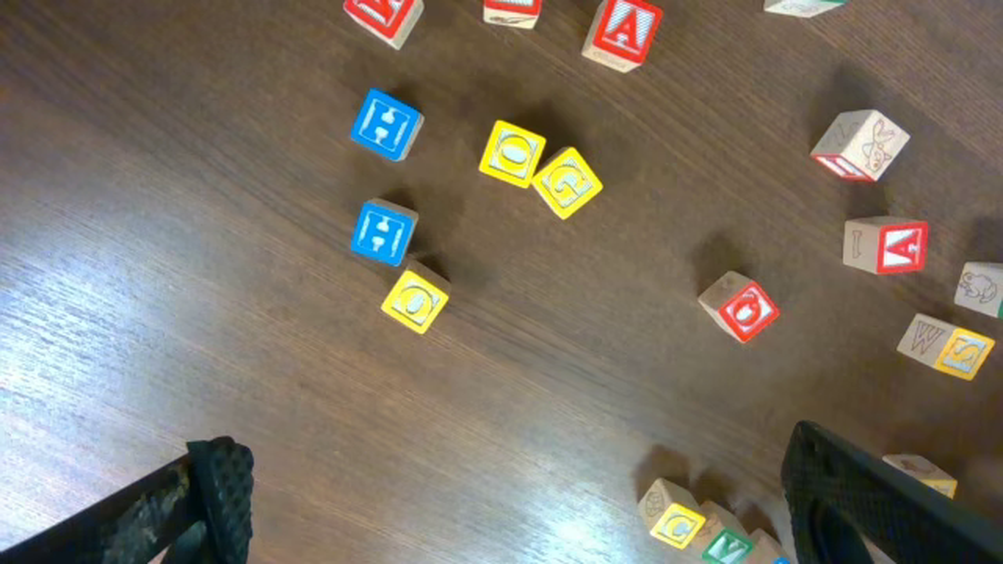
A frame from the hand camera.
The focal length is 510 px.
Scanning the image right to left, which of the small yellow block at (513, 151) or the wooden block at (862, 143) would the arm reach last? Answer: The small yellow block
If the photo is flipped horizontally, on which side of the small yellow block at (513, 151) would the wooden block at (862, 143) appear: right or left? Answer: Left
